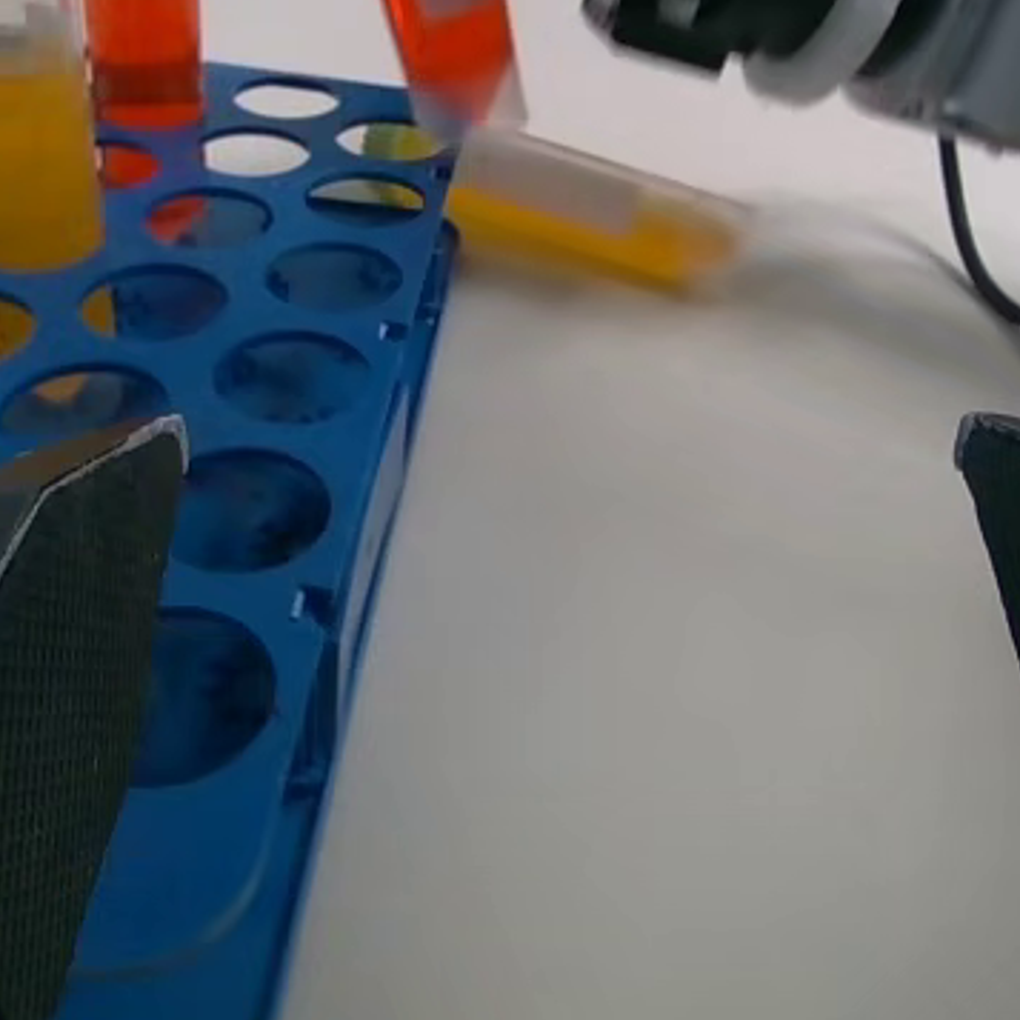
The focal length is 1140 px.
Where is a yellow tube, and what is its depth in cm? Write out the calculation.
Location: (590, 215)
Edge pixels: (586, 268), (608, 165)
Apparent span = sqrt((608 - 586)^2 + (268 - 165)^2) = 105 px
Physical span: about 3.1 cm
Distance from the camera = focal length * physical span / apparent span = 1140 * 3.1 / 105 = 33.7 cm
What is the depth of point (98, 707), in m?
0.081
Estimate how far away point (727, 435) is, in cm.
27.9
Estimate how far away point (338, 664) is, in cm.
16.9
